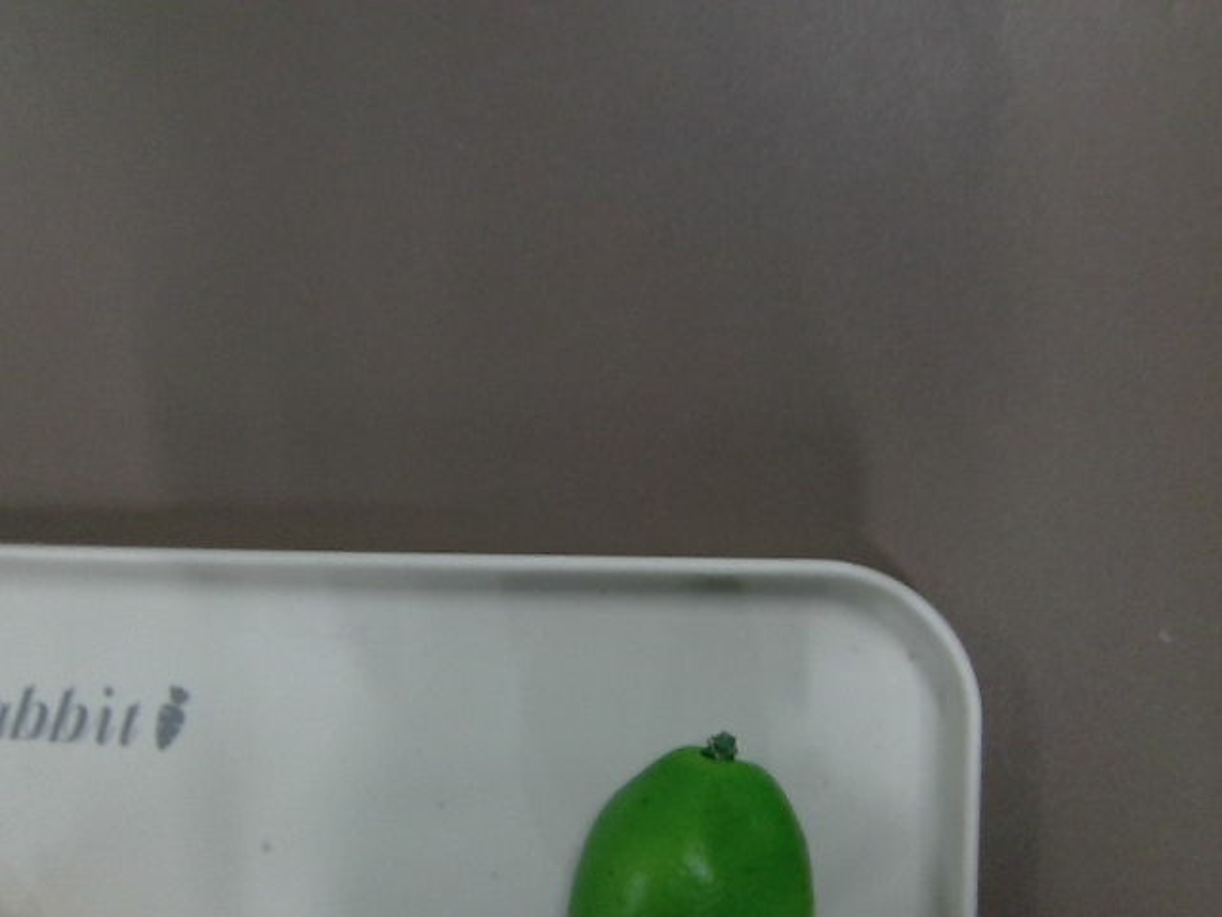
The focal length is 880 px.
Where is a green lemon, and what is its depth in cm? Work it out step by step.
Location: (697, 839)
Edge pixels: (592, 825), (799, 825)
Apparent size = 799 - 592 = 207 px
Real size ~ 4.3 cm
Depth = focal length * real size / apparent size = 880 * 4.3 / 207 = 18.3 cm
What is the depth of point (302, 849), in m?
0.220
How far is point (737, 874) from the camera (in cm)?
16.8
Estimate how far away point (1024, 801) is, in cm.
20.2
